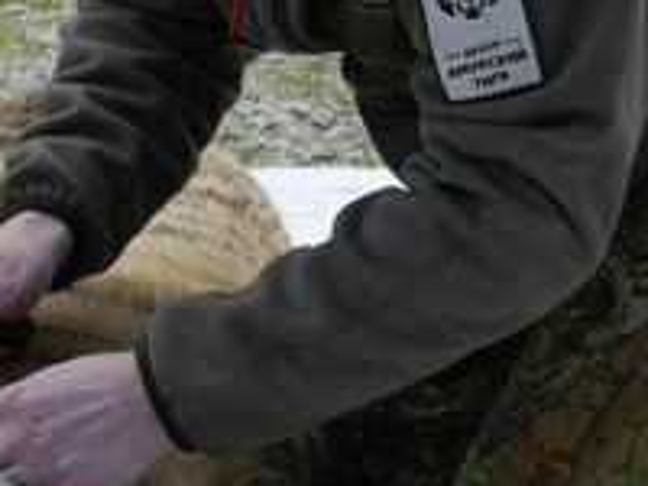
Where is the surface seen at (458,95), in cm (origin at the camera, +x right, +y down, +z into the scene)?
(14, -16, 234)

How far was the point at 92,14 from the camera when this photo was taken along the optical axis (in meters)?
3.14

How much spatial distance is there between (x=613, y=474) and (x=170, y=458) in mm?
579

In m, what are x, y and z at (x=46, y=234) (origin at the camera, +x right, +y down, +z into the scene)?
(-0.37, -0.01, 2.88)

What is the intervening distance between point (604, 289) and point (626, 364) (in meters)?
0.11

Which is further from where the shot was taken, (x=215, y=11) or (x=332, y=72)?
(x=332, y=72)

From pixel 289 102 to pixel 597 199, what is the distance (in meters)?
5.13

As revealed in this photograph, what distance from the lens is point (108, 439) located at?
2445mm

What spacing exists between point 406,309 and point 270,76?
5.56m

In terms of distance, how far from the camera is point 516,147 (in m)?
2.30

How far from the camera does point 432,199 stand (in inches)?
92.7

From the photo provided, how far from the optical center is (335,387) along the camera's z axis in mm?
2430

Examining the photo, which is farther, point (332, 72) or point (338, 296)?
point (332, 72)

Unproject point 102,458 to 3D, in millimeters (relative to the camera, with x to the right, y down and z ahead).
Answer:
(-254, 247, 2444)

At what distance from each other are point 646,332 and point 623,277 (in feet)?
0.26

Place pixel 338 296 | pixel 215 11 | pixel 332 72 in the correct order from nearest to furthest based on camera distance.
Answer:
1. pixel 338 296
2. pixel 215 11
3. pixel 332 72

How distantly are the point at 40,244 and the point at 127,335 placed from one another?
11.2 inches

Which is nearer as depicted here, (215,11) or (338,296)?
(338,296)

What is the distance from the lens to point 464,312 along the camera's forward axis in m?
2.38

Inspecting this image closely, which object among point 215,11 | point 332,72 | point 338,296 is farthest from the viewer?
point 332,72

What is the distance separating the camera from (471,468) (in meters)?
2.96

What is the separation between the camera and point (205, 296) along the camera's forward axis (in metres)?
2.49

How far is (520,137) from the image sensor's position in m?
2.29
